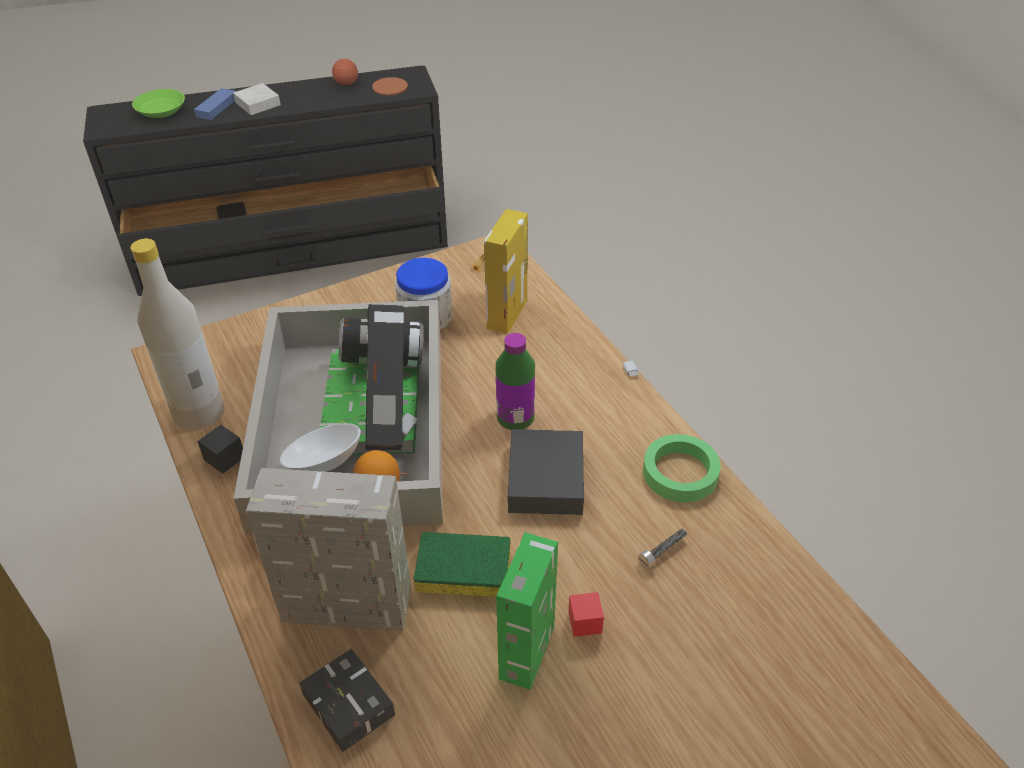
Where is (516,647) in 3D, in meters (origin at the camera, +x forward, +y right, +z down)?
(1.040, 0.005, 0.287)

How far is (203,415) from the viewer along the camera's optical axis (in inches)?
54.33

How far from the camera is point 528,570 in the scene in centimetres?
100.7

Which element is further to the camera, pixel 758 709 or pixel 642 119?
pixel 642 119

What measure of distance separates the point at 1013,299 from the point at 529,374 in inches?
72.88

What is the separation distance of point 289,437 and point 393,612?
0.366 meters

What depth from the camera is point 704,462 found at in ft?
4.375

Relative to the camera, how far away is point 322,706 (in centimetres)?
105.0

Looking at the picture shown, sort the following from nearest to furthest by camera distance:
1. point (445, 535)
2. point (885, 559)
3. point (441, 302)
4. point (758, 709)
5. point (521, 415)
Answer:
point (758, 709)
point (445, 535)
point (521, 415)
point (441, 302)
point (885, 559)

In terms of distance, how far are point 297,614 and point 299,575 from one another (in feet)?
0.276

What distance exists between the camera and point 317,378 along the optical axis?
1.465 metres

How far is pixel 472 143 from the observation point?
319.5cm

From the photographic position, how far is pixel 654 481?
4.236ft

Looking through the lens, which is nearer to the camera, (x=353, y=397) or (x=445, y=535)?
(x=445, y=535)

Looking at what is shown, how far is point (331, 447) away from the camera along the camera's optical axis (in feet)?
4.343

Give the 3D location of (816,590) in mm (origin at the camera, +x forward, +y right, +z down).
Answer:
(1188, 380, 257)

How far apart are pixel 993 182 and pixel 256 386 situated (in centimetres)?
258.4
